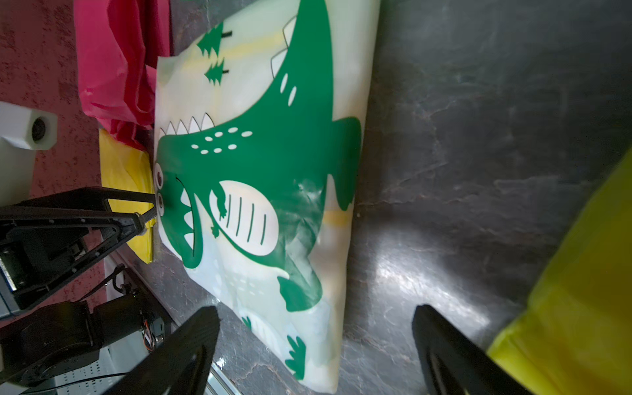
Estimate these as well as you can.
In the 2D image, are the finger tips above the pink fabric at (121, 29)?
no
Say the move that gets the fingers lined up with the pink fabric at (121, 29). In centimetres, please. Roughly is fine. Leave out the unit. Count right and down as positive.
(-21, -13)
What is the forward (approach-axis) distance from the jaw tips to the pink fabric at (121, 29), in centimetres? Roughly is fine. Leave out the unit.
23
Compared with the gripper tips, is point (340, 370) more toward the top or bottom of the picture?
bottom
